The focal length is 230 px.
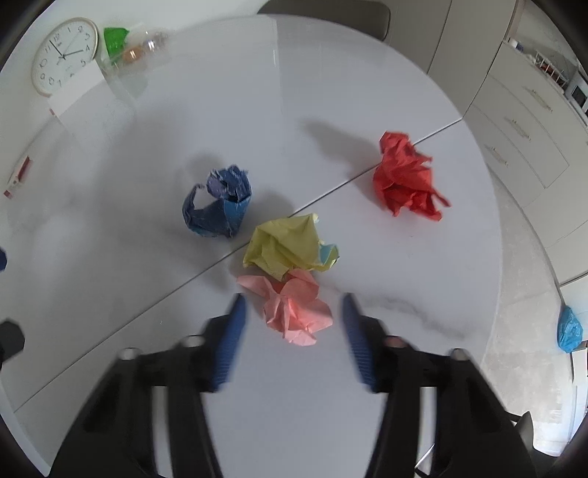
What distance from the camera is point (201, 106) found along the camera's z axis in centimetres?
22.0

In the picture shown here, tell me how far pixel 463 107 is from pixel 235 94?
1.718 meters

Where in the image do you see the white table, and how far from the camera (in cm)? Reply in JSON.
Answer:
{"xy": [349, 417], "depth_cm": 11.2}

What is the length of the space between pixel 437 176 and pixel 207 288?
22.3 centimetres

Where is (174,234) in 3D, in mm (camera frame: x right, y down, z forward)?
(-91, -6, 158)

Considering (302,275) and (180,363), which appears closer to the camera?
(180,363)

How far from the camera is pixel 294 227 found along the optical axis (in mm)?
135

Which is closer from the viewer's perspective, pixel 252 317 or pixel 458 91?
pixel 252 317

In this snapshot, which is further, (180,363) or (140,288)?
(140,288)

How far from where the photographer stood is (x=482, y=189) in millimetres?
179

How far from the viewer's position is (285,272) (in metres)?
0.129

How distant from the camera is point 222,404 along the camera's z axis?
0.115 meters

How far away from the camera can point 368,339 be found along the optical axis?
8.0 centimetres

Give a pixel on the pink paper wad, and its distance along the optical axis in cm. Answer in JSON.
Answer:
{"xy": [294, 310], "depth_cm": 11.4}

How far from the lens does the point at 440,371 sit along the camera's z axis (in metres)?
0.061

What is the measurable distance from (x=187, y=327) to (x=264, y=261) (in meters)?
0.070

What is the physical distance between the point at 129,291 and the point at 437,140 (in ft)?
1.100

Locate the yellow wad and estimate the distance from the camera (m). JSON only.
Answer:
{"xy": [290, 247], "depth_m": 0.130}

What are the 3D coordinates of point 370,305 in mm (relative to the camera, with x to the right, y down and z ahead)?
(51, 41, 140)

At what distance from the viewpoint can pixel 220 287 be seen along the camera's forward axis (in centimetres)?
14.4
